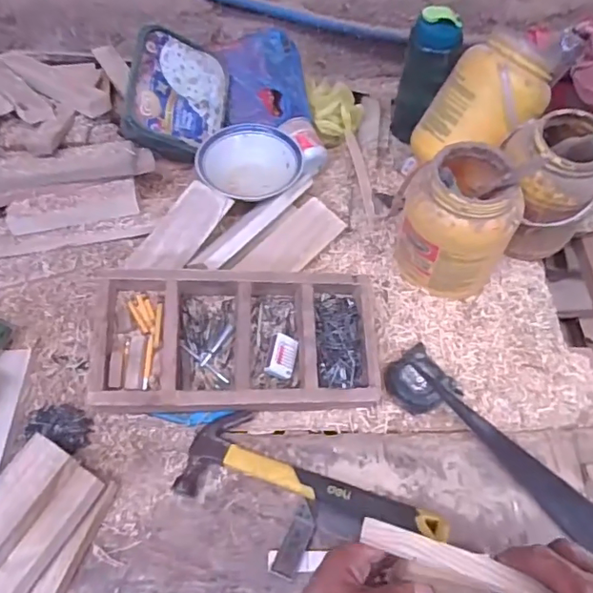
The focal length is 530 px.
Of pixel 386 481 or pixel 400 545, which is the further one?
pixel 386 481

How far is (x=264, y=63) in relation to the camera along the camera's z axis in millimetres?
940

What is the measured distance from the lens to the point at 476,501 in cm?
67.1

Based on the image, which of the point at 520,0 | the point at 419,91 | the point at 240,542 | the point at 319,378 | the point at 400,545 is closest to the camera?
the point at 400,545

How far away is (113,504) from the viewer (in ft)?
2.21

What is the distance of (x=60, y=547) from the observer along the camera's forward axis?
612 millimetres

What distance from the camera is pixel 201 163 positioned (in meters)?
0.87

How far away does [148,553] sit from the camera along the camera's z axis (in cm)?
64.1

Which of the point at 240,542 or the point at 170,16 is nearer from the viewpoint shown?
the point at 240,542

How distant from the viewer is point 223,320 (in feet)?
2.49

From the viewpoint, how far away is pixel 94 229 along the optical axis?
0.83 meters

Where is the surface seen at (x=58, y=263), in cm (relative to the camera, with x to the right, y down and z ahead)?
(-37.0, -5.1, 82.5)

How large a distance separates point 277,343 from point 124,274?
22.3cm

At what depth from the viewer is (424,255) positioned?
30.40 inches

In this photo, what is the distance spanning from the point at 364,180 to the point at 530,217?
0.28 m

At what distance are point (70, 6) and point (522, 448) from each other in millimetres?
1123

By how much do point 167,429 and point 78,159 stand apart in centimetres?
45.4

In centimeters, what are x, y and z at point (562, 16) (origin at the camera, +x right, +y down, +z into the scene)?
(52.0, -54.8, 103.8)

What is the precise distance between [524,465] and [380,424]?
19.0 cm

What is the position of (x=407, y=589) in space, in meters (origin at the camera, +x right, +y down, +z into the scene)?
(0.095, 0.251, 0.453)

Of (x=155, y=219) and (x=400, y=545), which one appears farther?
(x=155, y=219)

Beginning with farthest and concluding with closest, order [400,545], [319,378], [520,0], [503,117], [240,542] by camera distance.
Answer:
[520,0], [503,117], [319,378], [240,542], [400,545]

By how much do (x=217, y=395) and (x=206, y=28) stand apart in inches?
30.72
